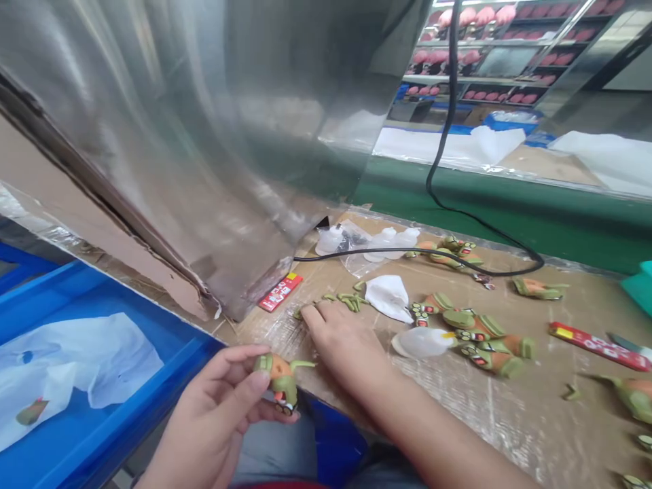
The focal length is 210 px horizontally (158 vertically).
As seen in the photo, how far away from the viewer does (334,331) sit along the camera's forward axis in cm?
23.7

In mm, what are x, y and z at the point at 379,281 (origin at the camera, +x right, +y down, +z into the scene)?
(79, 77, 364)

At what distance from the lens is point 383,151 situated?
0.774 meters

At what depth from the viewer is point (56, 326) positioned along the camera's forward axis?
1.210 ft

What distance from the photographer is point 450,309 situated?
1.132ft

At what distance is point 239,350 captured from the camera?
0.187m

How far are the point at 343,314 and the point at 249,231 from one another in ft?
0.838

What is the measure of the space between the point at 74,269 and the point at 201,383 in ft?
1.892

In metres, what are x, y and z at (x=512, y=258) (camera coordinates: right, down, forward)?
(0.334, 0.031, 0.477)

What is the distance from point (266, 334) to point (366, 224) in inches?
13.25

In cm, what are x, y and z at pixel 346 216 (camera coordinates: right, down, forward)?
(4.2, -8.5, 49.4)

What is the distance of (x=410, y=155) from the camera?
0.773 meters

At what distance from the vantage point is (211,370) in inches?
6.75

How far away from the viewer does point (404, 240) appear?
37.8 cm

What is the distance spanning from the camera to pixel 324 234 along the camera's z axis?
1.205 ft

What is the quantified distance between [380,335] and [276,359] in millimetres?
180
